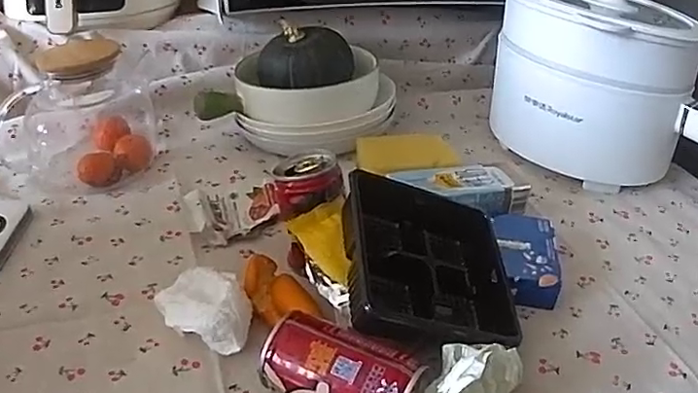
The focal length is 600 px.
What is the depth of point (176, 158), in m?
0.59
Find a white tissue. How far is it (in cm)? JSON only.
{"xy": [205, 303], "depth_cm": 37.4}
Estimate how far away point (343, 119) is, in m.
0.56
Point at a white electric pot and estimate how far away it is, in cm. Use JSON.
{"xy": [599, 67], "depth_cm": 49.0}
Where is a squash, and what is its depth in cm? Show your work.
Location: (296, 58)
Opposite edges: (258, 54), (354, 58)
Size in pixels = sqrt((354 - 258)^2 + (58 - 54)^2) = 96 px
Real size ≈ 9.8 cm
Distance from the camera = focal length * real size / size in pixels = 600 * 9.8 / 96 = 61.2 cm
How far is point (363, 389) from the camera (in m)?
0.31
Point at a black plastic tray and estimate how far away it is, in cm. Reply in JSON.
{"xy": [427, 277], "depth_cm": 37.0}
